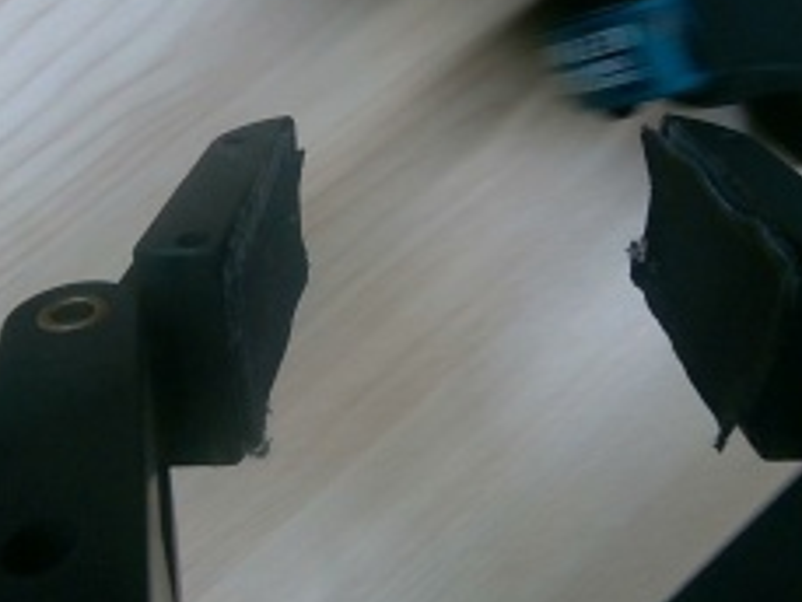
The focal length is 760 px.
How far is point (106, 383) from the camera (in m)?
0.065
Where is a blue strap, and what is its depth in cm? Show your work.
Pixel: (625, 64)
Edges: (614, 4), (638, 102)
Apparent size = √((638 - 614)² + (102 - 4)²) = 101 px
True size ≈ 2.1 cm
Depth = focal length · true size / apparent size = 760 · 2.1 / 101 = 15.8 cm
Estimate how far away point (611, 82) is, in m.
0.165
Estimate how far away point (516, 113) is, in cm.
20.4
